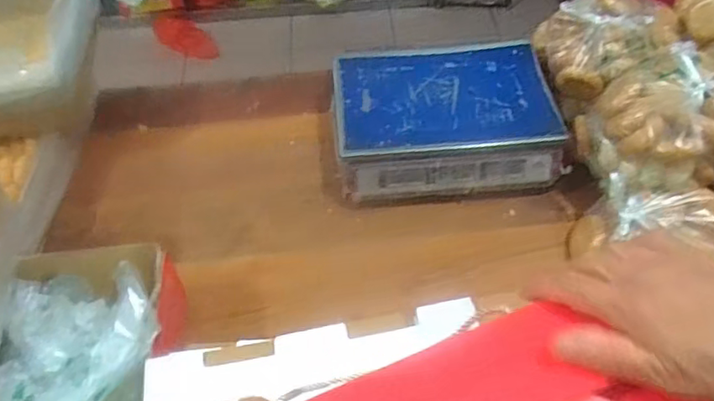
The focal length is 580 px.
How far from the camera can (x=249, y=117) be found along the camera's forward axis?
107.2 cm

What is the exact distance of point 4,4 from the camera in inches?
42.93

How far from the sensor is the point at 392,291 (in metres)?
0.839

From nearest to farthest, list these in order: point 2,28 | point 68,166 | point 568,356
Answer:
point 568,356 → point 68,166 → point 2,28

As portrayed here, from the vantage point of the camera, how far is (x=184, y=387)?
59.3cm

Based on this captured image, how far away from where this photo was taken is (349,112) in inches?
35.05

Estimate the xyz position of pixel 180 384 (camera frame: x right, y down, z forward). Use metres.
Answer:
(-0.181, 0.188, 0.595)

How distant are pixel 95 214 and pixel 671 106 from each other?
857 millimetres

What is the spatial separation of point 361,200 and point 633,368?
0.640 meters

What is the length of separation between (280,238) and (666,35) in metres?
0.698

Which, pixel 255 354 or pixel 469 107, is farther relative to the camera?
pixel 469 107

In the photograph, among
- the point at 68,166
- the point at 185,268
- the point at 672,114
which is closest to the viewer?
the point at 672,114

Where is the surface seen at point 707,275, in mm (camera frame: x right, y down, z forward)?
(173, 37, 288)

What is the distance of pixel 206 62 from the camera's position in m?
2.423

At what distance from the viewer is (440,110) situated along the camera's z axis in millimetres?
902

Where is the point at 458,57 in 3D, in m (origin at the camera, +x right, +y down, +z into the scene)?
(0.173, -0.245, 0.997)

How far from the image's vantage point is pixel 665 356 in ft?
0.885

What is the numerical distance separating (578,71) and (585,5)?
110 millimetres

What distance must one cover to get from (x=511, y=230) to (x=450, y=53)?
0.333m

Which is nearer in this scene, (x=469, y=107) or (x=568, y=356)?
(x=568, y=356)

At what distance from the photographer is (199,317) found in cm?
81.1

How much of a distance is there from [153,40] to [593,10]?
2.028 m

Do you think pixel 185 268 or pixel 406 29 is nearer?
pixel 185 268
